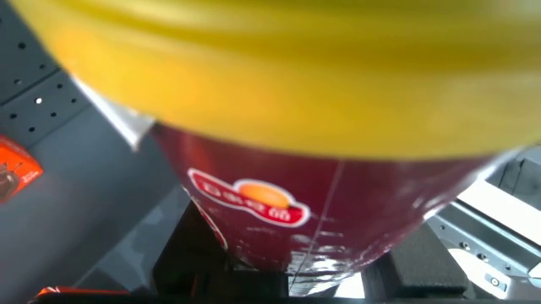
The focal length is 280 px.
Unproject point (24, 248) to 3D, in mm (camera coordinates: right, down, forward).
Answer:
(-217, 83, 240)

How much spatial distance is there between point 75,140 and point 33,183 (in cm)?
5.6

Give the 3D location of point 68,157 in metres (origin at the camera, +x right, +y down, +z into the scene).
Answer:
(-0.211, 0.003, 0.285)

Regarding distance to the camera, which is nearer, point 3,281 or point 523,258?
point 3,281

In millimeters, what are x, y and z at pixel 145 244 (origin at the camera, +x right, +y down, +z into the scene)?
(-114, 82, 248)

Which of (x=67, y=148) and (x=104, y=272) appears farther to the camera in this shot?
(x=67, y=148)

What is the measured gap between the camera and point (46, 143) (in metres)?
0.29

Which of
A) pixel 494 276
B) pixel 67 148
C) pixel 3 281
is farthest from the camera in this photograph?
pixel 494 276

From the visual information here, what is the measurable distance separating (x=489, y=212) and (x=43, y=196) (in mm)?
547

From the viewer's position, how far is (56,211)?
0.845 feet

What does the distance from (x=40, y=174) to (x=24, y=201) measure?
0.093ft

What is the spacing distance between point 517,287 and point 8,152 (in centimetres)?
59.3

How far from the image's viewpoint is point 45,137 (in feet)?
0.96

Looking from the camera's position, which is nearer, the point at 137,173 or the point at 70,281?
the point at 70,281

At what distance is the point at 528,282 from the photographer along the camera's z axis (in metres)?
0.37

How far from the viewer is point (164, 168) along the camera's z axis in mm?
286

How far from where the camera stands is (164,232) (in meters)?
0.25

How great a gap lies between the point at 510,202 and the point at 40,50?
0.60 metres

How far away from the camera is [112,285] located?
0.756 feet

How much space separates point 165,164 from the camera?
289mm

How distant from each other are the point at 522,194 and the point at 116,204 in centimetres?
54.4

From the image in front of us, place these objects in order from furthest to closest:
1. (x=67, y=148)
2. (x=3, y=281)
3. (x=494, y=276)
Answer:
(x=494, y=276) → (x=67, y=148) → (x=3, y=281)

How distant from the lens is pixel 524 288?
36.5 cm
